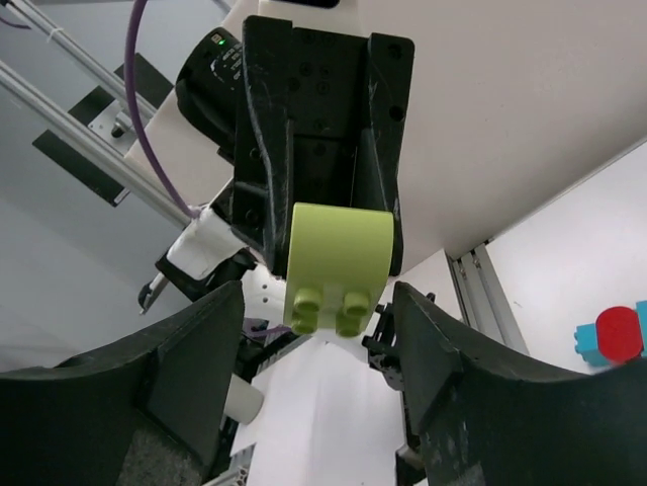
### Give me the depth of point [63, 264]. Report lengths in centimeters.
245.7

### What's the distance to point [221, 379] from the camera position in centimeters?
11.6

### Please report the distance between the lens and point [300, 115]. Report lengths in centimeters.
19.6

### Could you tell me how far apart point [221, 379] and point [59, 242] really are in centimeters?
285.5

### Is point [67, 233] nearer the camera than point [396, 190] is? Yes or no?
No.

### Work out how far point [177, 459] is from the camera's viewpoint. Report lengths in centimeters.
8.5

